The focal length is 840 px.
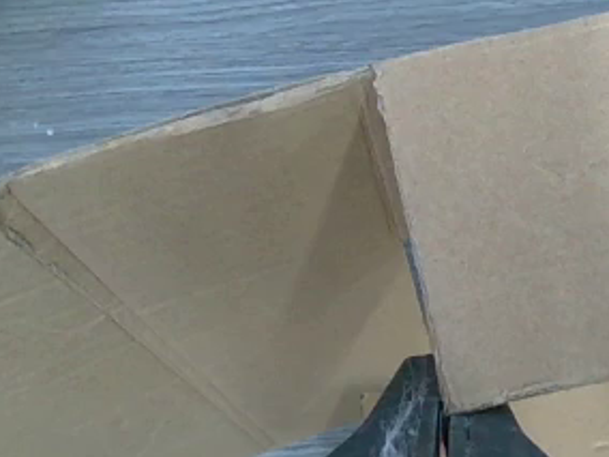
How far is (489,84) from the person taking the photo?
0.12m

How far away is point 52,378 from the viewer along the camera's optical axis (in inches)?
6.78

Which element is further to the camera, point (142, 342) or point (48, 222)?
point (142, 342)

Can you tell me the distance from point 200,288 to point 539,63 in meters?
0.08

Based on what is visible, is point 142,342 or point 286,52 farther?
point 286,52

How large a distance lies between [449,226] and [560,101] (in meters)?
0.02

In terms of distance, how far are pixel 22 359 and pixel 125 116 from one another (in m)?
0.19

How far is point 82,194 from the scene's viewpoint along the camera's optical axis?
13.6 centimetres

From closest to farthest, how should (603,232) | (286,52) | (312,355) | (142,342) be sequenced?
(603,232) → (142,342) → (312,355) → (286,52)

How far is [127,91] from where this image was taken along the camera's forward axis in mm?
340

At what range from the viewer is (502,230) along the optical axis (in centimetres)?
11.5

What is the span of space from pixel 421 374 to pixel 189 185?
0.05 meters

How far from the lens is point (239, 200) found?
0.14 m

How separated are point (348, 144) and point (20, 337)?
0.223 feet

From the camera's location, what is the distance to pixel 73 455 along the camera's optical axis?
20.3 centimetres

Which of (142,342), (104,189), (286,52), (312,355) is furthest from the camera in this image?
(286,52)

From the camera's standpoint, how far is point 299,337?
19.4cm

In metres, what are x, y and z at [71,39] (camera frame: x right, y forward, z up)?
(-0.088, 0.349, 0.073)

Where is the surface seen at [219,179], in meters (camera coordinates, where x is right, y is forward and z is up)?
(-0.013, 0.140, 0.008)

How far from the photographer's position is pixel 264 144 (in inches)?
5.37

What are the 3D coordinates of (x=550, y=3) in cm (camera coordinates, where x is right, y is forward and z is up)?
(9.4, 31.6, 8.7)

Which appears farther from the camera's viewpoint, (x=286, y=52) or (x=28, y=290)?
(x=286, y=52)

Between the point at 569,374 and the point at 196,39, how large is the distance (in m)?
0.26
